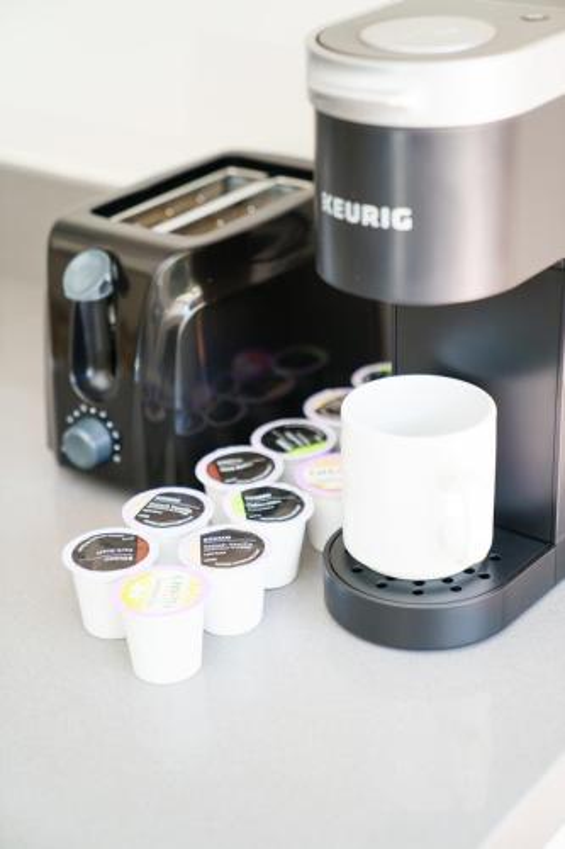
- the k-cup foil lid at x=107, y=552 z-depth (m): 1.30
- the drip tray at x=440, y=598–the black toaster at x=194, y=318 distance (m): 0.24
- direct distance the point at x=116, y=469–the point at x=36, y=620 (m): 0.15
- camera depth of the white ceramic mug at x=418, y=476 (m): 1.22
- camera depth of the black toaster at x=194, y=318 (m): 1.38
